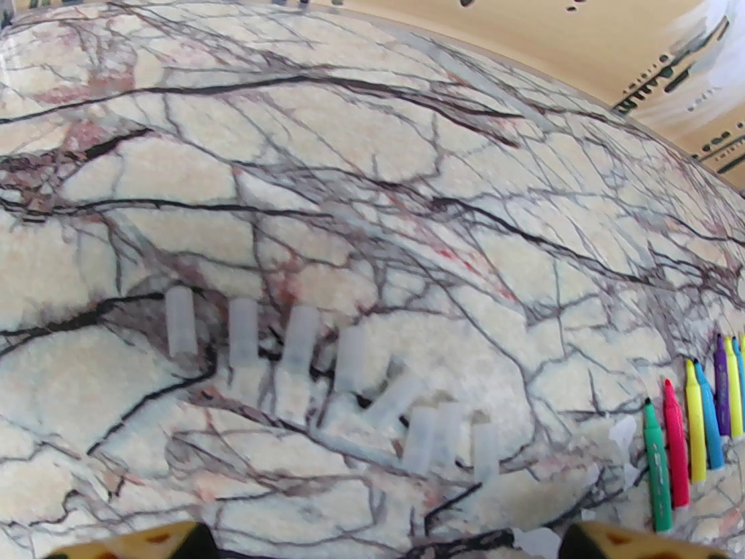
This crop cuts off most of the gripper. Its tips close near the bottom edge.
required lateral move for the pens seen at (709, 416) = right
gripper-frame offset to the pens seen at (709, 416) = 32.9 cm right / 15.0 cm down / 19.3 cm forward
